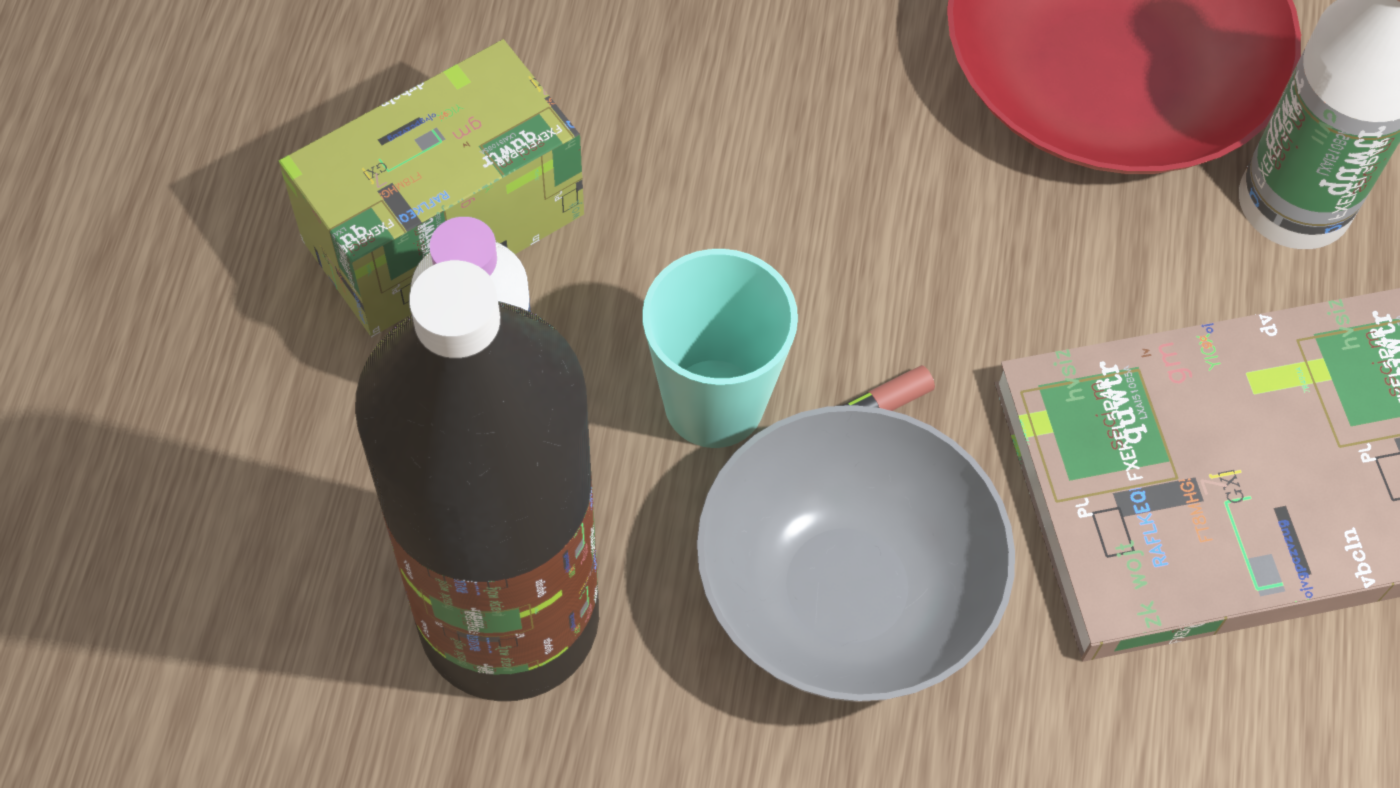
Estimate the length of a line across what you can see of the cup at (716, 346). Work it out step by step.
Physical size: about 7.1 cm
Edges: (653, 363), (796, 327)
Size in the image = sqrt((796 - 653)^2 + (363 - 327)^2) = 147 px
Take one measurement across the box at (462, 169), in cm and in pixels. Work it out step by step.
Physical size: about 14.9 cm
Edges: (313, 255), (562, 112)
Size in the image = sqrt((562 - 313)^2 + (255 - 112)^2) = 287 px
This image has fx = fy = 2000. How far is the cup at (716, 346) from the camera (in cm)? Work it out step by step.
Distance = focal length * physical size / size in the image = 2000 * 7.1 / 147 = 96.6 cm
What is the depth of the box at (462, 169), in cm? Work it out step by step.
Distance = focal length * physical size / size in the image = 2000 * 14.9 / 287 = 103.8 cm
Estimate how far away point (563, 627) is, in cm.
89.2
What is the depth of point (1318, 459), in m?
0.990
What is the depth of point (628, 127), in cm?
109.7
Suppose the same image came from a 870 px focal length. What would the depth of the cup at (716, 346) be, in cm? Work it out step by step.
Distance = focal length * physical size / size in the image = 870 * 7.1 / 147 = 42.0 cm
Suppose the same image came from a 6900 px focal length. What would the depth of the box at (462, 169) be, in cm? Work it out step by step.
Distance = focal length * physical size / size in the image = 6900 * 14.9 / 287 = 358.2 cm
